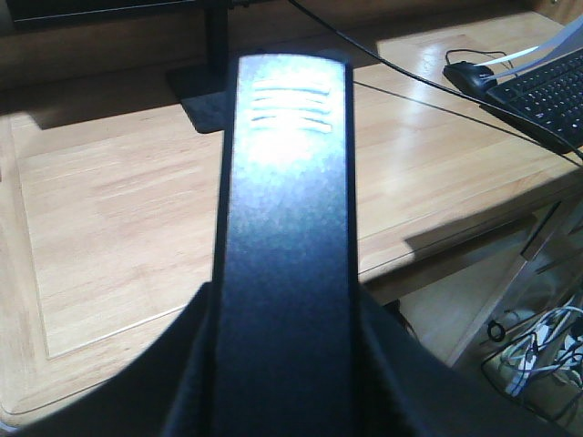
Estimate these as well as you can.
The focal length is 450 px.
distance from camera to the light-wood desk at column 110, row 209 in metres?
Estimated at 0.498 m.
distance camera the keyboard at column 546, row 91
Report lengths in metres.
About 0.703 m.
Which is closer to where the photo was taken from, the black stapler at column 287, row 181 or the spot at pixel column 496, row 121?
The black stapler at column 287, row 181, by the look of it.
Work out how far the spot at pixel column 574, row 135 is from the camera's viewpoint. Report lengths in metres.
I'd say 0.638 m.
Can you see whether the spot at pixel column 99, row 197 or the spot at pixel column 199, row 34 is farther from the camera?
It would be the spot at pixel column 199, row 34.
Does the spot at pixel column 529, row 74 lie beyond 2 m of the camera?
No
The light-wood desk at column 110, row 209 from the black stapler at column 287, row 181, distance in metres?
About 0.441 m apart.
